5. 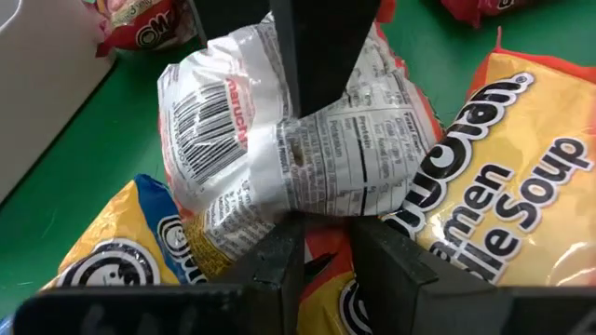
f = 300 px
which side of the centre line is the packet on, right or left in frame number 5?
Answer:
right
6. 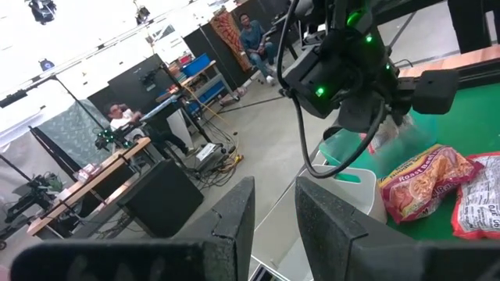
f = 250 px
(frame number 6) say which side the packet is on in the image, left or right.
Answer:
right
